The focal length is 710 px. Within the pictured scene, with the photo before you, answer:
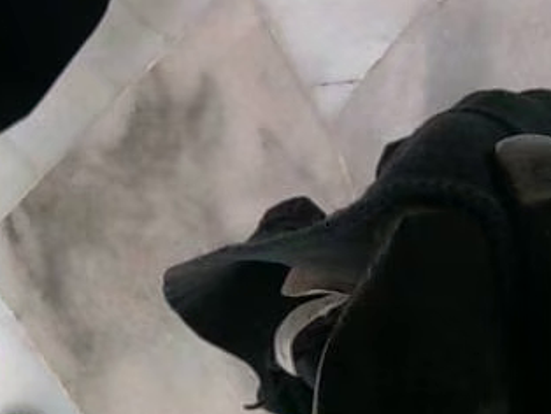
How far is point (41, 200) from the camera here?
718mm

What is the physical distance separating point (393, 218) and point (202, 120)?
2.090ft

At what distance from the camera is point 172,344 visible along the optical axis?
688 millimetres

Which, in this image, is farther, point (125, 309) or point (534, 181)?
point (125, 309)

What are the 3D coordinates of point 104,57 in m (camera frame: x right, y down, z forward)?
(-0.168, -0.150, 0.722)

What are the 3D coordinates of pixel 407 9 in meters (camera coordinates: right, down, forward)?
(0.131, -0.196, 0.681)

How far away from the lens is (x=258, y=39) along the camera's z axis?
0.701 metres

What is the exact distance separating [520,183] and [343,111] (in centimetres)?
61.6

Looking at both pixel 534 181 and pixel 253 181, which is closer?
pixel 534 181

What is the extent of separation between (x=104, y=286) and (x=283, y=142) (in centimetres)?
21.6

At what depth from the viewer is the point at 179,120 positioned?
70.5 cm

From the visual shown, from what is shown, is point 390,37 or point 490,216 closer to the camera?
point 490,216

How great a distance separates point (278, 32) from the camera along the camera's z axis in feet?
2.292

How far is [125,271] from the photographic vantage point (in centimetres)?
69.9

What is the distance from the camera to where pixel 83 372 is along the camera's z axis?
2.288ft

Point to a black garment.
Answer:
(334, 264)

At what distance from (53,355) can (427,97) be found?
42.7cm

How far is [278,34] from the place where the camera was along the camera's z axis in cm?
69.8
